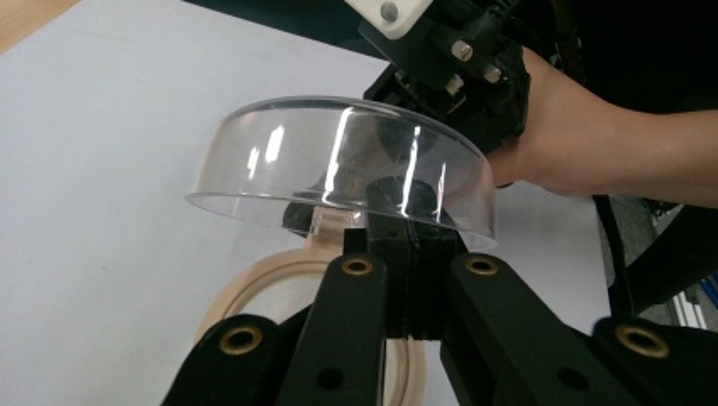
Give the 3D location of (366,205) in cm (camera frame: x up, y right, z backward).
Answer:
(0.0, 0.2, -8.1)

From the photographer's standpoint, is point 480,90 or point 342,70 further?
point 342,70

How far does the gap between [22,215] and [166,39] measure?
0.644ft

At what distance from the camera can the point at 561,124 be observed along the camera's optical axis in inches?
6.95

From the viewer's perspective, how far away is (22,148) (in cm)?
25.2

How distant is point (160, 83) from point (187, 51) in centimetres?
4.7

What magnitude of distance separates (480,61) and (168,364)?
0.21 m

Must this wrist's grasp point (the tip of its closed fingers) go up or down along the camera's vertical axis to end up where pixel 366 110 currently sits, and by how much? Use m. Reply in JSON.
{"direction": "up", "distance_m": 0.024}

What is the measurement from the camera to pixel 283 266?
0.13 metres

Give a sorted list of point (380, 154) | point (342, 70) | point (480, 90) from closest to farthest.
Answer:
point (380, 154) < point (480, 90) < point (342, 70)

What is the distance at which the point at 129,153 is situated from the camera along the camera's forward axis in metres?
0.26

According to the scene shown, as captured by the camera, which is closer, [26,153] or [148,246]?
[148,246]

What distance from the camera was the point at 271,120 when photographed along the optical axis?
0.293 ft

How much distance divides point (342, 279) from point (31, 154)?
0.952 feet

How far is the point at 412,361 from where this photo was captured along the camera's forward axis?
0.12m

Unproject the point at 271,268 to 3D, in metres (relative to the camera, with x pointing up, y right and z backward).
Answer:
(-0.023, -0.031, -0.129)

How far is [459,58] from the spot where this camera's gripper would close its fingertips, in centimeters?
5.8

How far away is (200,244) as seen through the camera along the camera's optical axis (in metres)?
0.23

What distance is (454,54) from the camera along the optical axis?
0.12m

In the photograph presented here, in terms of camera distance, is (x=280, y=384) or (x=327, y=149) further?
(x=327, y=149)

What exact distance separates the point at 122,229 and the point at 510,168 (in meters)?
0.23

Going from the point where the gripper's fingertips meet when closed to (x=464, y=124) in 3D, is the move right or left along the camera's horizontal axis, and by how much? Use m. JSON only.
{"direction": "right", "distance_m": 0.037}

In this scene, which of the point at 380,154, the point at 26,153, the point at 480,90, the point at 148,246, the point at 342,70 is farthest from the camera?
the point at 342,70

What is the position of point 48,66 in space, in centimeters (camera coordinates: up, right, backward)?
(11.1, -25.2, -29.6)

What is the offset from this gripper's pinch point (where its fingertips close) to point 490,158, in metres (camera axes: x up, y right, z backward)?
(0.024, 0.055, -0.071)

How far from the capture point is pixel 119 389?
0.19 m

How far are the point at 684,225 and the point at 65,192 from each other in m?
0.55
